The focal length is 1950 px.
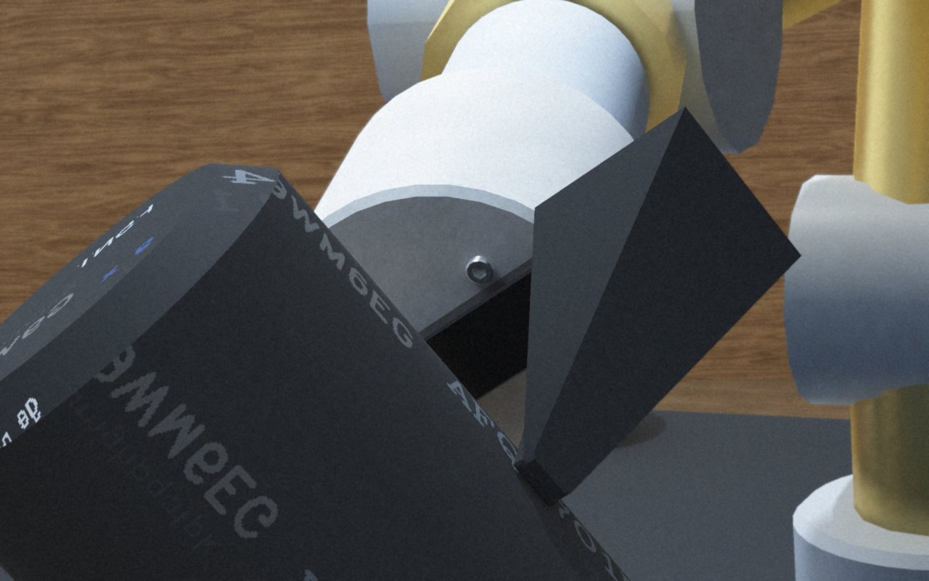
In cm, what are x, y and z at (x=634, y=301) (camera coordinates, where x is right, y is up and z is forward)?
(2.6, -0.2, 29.8)

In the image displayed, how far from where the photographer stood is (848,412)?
151.47 inches

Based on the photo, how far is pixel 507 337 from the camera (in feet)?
1.126

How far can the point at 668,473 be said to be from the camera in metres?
0.890

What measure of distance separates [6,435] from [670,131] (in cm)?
12.2

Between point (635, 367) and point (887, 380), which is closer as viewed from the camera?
point (635, 367)

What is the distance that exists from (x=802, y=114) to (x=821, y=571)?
11.026ft

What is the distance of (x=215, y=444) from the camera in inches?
9.76

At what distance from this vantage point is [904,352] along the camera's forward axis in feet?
2.193

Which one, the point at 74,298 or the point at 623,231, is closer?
the point at 74,298

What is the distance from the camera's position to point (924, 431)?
679 mm

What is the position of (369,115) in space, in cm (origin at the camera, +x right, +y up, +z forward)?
(-20.4, 37.5, 418.0)

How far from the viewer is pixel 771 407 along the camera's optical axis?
12.856ft

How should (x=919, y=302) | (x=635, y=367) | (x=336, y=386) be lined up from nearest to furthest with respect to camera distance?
1. (x=336, y=386)
2. (x=635, y=367)
3. (x=919, y=302)

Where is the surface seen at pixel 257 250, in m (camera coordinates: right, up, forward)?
(-0.027, 0.005, 0.255)

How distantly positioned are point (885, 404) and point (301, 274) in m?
0.461

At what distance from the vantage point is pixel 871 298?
0.668 meters

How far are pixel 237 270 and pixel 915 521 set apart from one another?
0.483m

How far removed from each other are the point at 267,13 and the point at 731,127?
374.1cm

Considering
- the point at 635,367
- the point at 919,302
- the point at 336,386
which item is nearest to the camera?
the point at 336,386

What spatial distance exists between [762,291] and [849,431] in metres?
0.632

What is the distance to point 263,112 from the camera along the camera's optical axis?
4.231m
